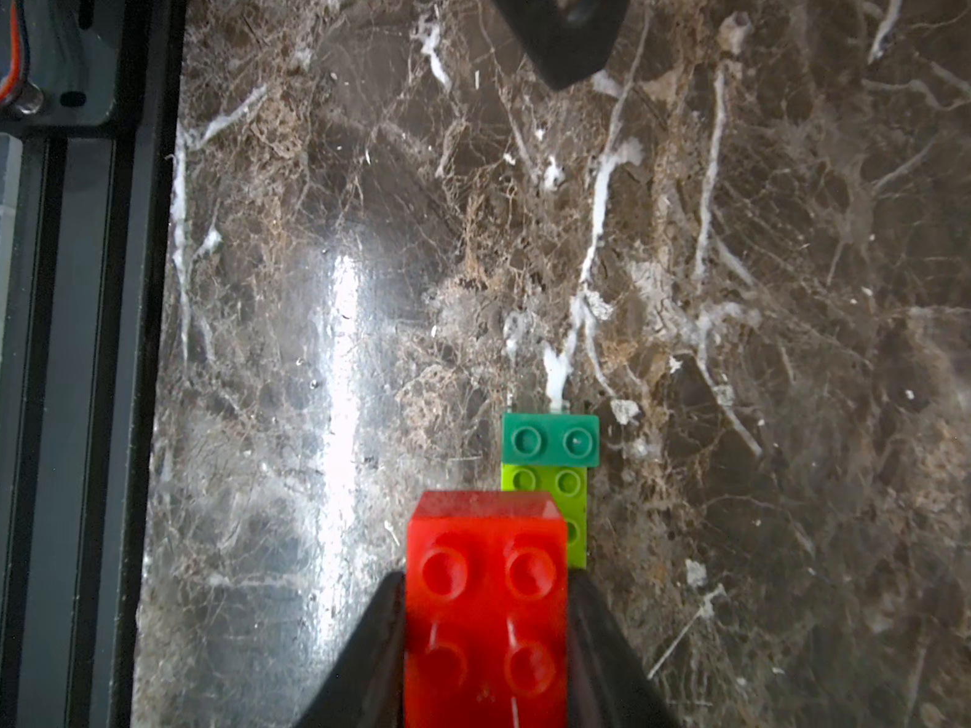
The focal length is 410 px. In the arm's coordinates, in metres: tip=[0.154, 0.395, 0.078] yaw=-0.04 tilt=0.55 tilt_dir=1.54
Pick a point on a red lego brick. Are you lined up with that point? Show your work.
Red lego brick: at (486, 542)
Where the gripper would land: (490, 593)
Error right in the image ≈ -0.001 m
Error up in the image ≈ 0.016 m
Image right, in the arm's axes = (cos(yaw), sin(yaw)) = (cos(-0.04), sin(-0.04)) = (0.999, -0.040)
Image up, in the arm's axes = (-sin(yaw), cos(yaw)) = (0.040, 0.999)
Move = error right × image right + error up × image up = -0.001 × (0.999, -0.040) + 0.016 × (0.040, 0.999) = (0.000, 0.016) m
New position = tip + move = (0.154, 0.395) + (0.000, 0.016) = (0.154, 0.411) m
Length of the move = √(0.000² + 0.016²) = 0.016 m
Lined up (within 0.02 m)? 0.016 < 0.02, so yes
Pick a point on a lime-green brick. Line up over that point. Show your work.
Lime-green brick: at (564, 480)
Where the gripper would land: (490, 593)
Error right in the image ≈ 0.025 m
Error up in the image ≈ 0.016 m
Image right, in the arm's axes = (cos(yaw), sin(yaw)) = (cos(-0.04), sin(-0.04)) = (0.999, -0.040)
Image up, in the arm's axes = (-sin(yaw), cos(yaw)) = (0.040, 0.999)
Move = error right × image right + error up × image up = 0.025 × (0.999, -0.040) + 0.016 × (0.040, 0.999) = (0.026, 0.015) m
New position = tip + move = (0.154, 0.395) + (0.026, 0.015) = (0.180, 0.410) m
Length of the move = √(0.026² + 0.015²) = 0.030 m
Lined up to begin with (within 0.02 m)? 0.030 ≥ 0.02, so no
